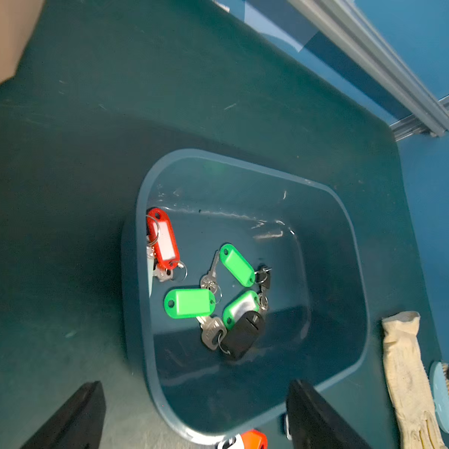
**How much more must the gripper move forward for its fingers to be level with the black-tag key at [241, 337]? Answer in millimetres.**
approx. 95 millimetres

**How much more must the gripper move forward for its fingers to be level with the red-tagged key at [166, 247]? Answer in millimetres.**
approx. 107 millimetres

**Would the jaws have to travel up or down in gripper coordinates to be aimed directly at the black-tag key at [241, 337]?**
down

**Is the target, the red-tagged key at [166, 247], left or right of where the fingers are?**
left

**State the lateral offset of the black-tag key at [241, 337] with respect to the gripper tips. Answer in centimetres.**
right 3.9 centimetres

